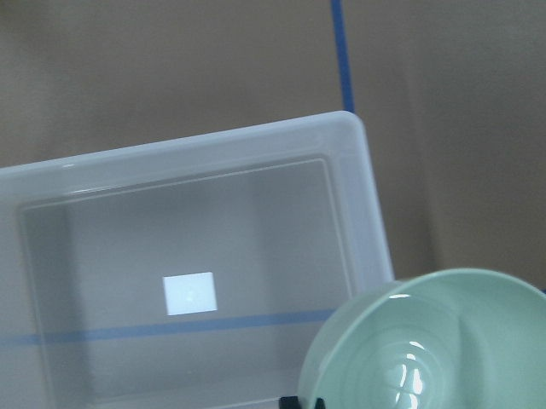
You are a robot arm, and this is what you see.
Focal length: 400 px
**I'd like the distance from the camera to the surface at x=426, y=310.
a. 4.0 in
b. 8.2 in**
b

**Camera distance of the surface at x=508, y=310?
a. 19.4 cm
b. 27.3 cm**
a

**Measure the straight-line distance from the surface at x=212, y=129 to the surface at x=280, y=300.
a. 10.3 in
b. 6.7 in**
b

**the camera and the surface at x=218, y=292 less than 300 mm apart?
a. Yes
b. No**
b

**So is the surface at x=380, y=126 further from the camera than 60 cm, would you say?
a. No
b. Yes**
a

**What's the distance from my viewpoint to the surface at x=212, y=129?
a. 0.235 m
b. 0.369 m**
b

